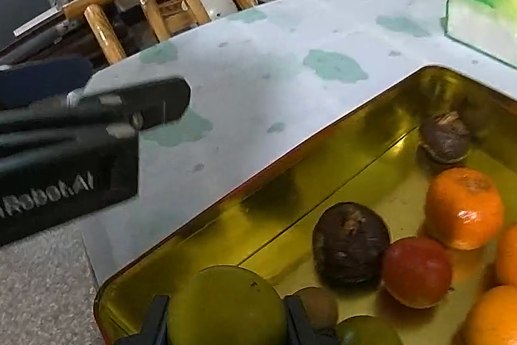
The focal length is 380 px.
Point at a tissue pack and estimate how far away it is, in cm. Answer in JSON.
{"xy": [513, 25], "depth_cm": 22.9}
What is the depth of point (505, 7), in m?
0.231
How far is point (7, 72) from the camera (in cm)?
14.1
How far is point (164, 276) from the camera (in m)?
0.160
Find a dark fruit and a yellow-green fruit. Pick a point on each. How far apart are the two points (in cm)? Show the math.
Dark fruit: pixel (351, 238), depth ≈ 15.9 cm
Yellow-green fruit: pixel (226, 320), depth ≈ 9.4 cm
Difference in the image plane ≈ 5.7 cm
Depth difference = 15.9 - 9.4 = 6.5 cm
Straight-line distance = sqrt(difference in the image plane^2 + depth difference^2) = sqrt(5.7^2 + 6.5^2) = 8.6 cm
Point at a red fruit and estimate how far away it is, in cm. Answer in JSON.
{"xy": [415, 263], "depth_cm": 14.0}
